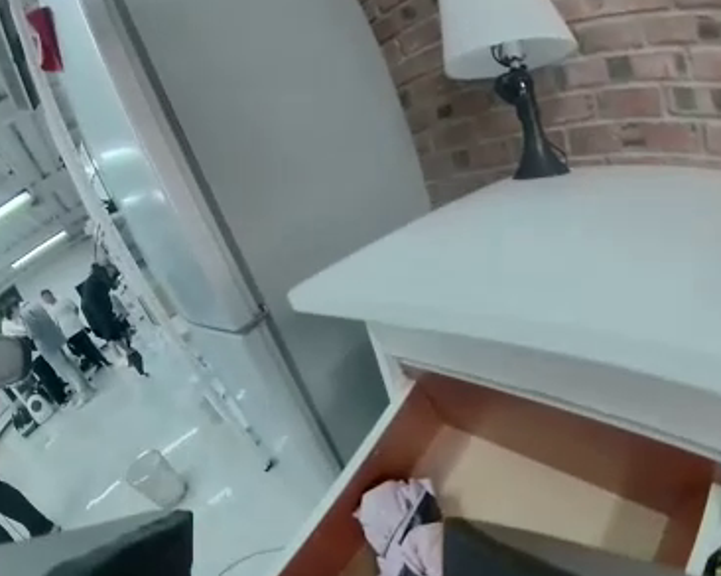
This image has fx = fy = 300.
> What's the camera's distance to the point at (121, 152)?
Its depth is about 0.37 meters.
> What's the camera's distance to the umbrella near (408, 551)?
Its depth is about 0.19 meters.
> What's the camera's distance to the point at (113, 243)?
Its depth is about 0.67 meters.
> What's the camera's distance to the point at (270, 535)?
Its depth is about 0.71 meters.
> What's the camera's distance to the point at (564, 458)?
Its depth is about 0.22 meters.
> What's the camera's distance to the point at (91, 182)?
Its depth is about 0.62 meters.
